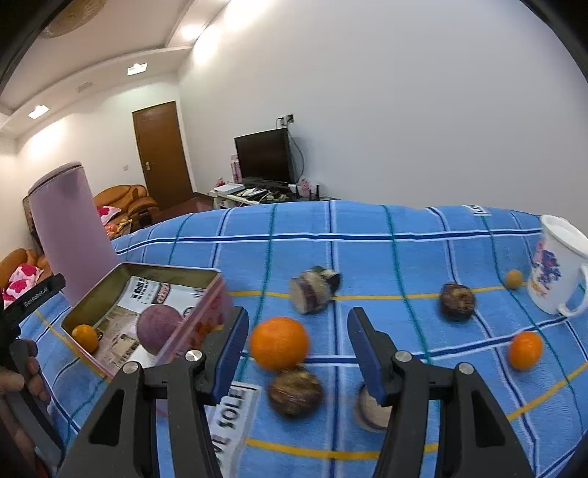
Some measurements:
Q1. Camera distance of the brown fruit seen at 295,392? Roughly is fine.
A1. 0.13 metres.

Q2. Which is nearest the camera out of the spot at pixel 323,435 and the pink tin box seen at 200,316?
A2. The closer one is the spot at pixel 323,435.

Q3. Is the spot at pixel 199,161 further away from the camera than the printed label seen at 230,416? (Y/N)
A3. Y

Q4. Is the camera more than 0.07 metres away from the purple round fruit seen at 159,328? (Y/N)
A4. Y

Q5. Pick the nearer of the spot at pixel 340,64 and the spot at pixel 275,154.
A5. The spot at pixel 340,64 is closer to the camera.

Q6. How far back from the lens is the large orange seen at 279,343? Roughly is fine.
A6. Looks like 0.16 metres.

